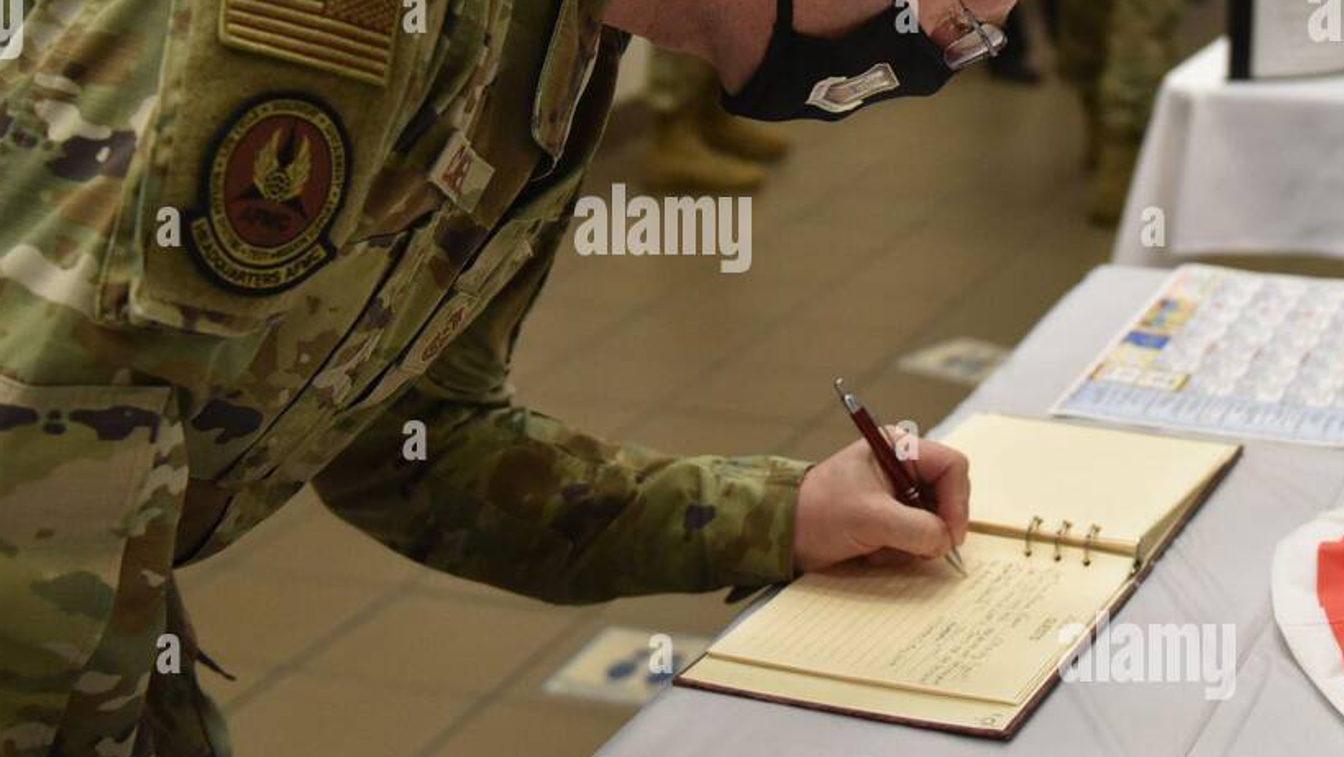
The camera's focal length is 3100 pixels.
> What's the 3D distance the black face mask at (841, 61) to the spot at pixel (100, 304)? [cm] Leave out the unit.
41
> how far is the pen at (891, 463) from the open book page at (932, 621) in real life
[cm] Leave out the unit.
10
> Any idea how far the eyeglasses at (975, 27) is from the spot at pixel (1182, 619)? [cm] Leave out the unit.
33
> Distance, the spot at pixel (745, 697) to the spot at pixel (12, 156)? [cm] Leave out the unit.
47
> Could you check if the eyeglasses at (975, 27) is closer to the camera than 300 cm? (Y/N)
Y
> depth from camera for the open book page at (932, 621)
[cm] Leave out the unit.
158
